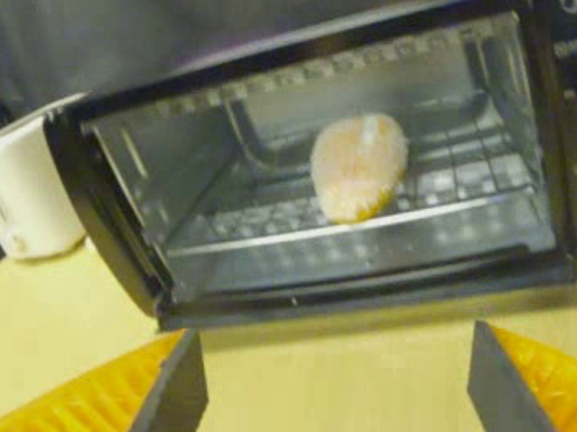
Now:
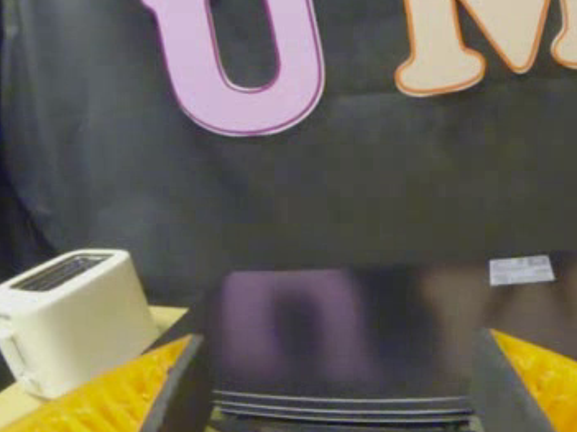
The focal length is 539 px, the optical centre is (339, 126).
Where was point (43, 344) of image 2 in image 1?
[19, 189]
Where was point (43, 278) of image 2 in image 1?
[14, 132]
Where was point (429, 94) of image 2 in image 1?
out of view
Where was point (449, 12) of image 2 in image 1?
out of view
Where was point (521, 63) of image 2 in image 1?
out of view
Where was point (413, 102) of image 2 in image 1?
out of view
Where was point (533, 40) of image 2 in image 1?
out of view
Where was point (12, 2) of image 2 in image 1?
out of view
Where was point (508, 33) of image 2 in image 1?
out of view
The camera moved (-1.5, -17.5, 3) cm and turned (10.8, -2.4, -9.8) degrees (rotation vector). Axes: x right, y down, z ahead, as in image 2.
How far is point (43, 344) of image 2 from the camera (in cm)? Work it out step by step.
Same point in image 1: (19, 189)
Lens distortion: too large to triangulate
Depth by eye ≈ 48.7 cm
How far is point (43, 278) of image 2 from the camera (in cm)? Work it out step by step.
Same point in image 1: (14, 132)
Lens distortion: too large to triangulate
Depth by eye ≈ 58.6 cm
